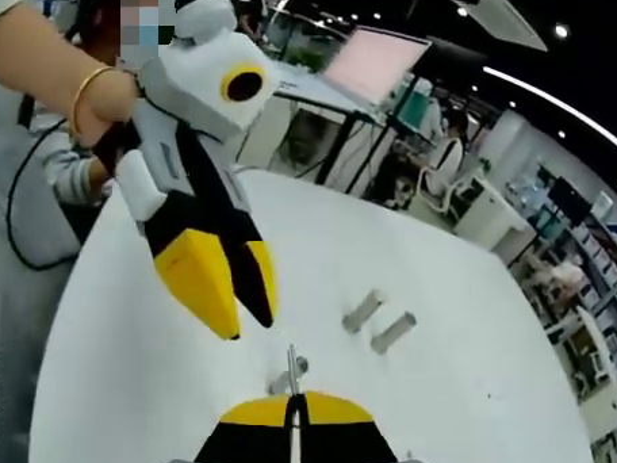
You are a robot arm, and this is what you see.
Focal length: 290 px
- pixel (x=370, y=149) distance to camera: 79.9 inches
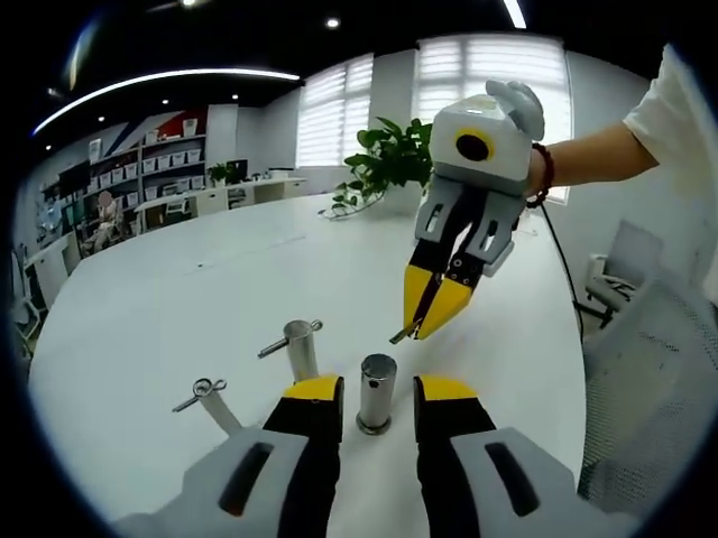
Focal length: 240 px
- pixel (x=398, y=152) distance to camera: 27.6 inches
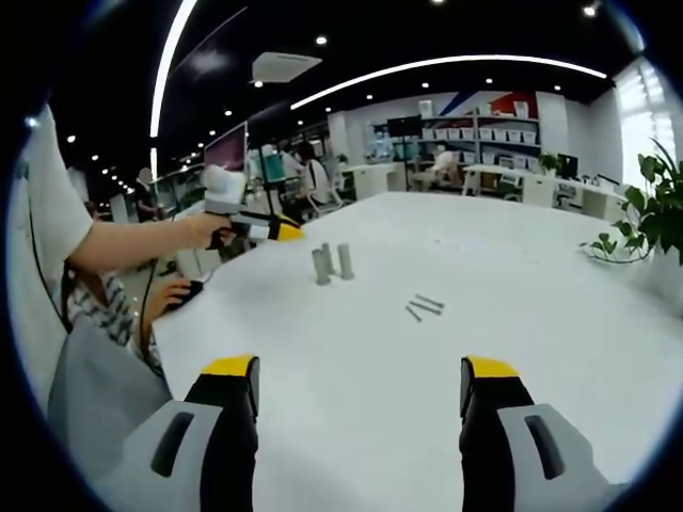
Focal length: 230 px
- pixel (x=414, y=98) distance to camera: 171.6 inches
